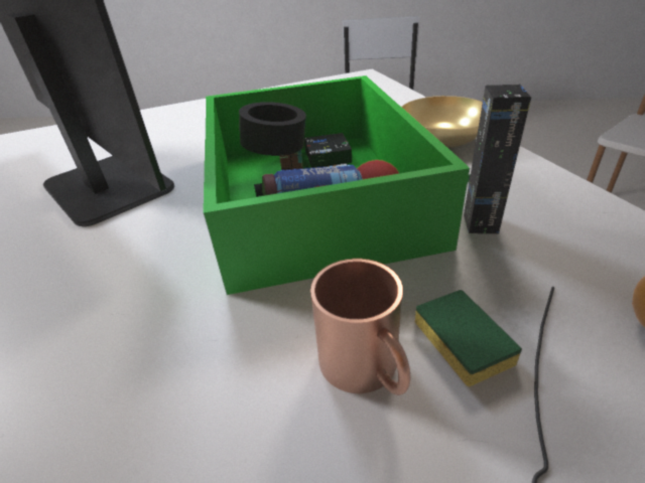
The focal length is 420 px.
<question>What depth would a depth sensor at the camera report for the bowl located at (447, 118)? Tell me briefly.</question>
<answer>That's 85.6 cm.</answer>
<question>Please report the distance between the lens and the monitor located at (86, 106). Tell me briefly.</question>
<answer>59.0 cm, roughly.</answer>
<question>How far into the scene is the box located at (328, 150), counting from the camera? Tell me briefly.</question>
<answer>74.3 cm, roughly.</answer>
